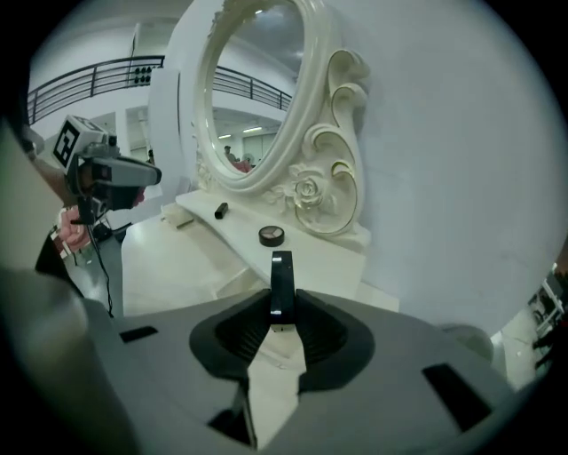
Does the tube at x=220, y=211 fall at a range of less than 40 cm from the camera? Yes
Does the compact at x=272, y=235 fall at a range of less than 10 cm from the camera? No
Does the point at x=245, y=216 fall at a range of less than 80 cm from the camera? Yes
